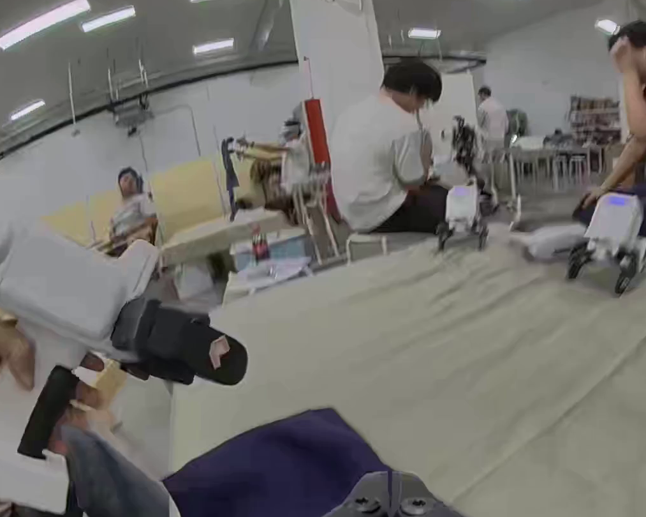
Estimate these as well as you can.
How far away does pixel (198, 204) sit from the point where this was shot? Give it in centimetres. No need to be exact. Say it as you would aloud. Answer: Five hundred nine centimetres.
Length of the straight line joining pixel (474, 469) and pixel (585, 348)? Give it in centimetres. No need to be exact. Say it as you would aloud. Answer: Twenty-eight centimetres.
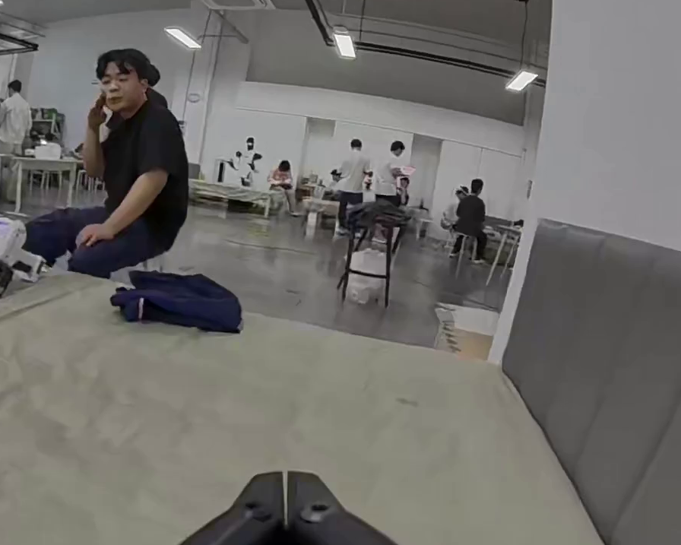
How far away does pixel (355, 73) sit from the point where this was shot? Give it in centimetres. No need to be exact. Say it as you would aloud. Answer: Seven hundred ninety-three centimetres.
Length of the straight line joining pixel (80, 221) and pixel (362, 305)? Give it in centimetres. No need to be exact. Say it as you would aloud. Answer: Two hundred eighteen centimetres.
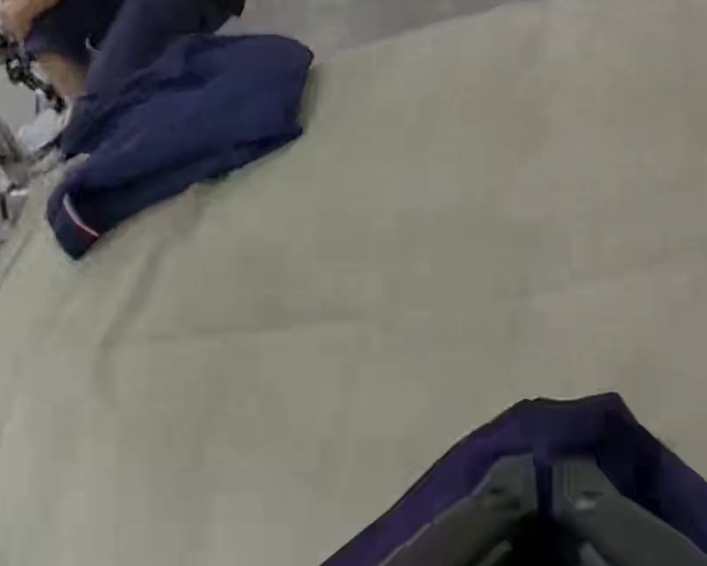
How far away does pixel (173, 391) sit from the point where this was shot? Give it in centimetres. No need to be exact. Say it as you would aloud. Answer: Twenty-six centimetres.
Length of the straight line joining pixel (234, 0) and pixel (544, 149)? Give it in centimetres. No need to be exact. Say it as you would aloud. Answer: One hundred seven centimetres.
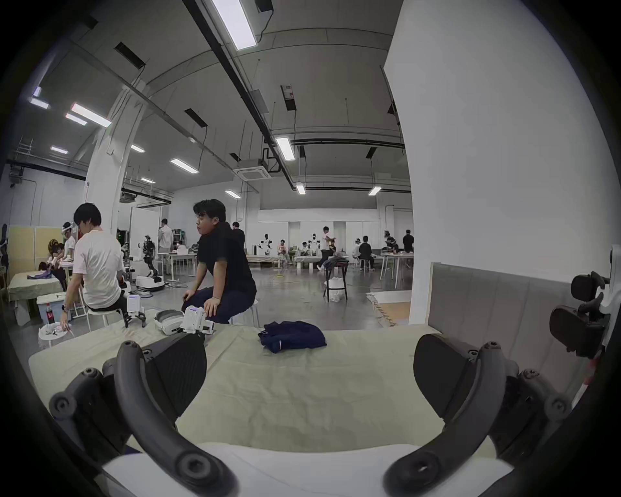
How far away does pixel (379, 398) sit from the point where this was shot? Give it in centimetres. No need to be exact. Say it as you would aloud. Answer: Forty-three centimetres.
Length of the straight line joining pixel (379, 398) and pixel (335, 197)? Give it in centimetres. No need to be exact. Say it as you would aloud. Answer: Eight hundred seventy-five centimetres.
